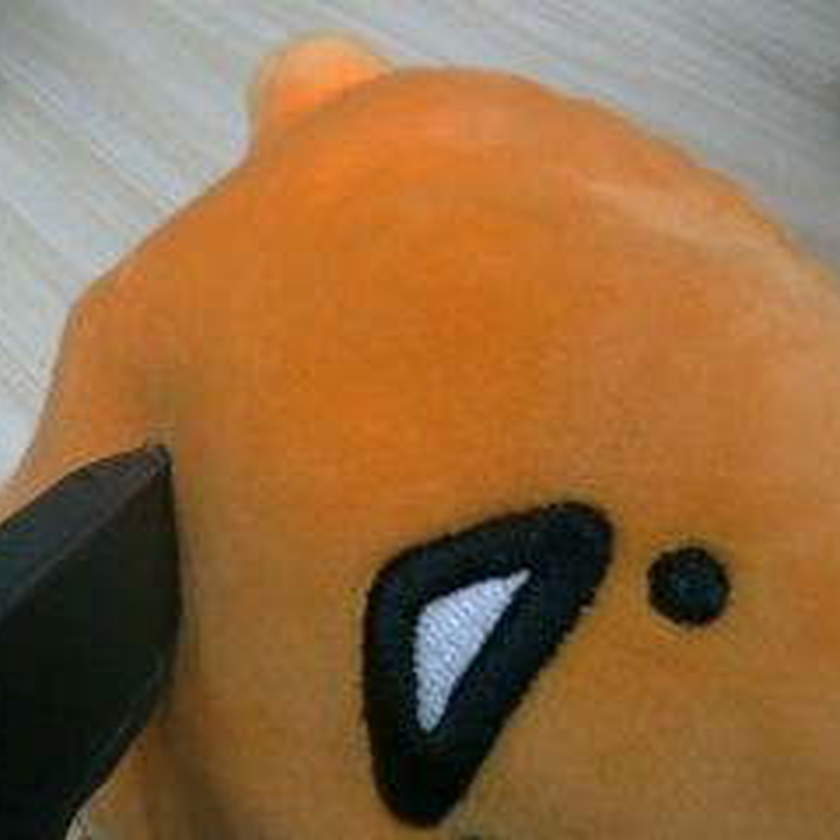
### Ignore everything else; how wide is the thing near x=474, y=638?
Something like 1.7 centimeters.

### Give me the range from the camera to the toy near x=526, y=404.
I'd say 7.4 centimeters.

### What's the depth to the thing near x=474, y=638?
About 6.8 centimeters from the camera.

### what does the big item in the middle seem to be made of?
It seems to be made of soft, short-pile plush fabric.

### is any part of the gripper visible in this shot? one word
Yes

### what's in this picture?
A close-up of an orange plush toy with black and white stitched features lying on a light wood-grain surface, with a black gripper finger at the left edge.

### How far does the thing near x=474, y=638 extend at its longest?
It's about 2.6 centimeters long.

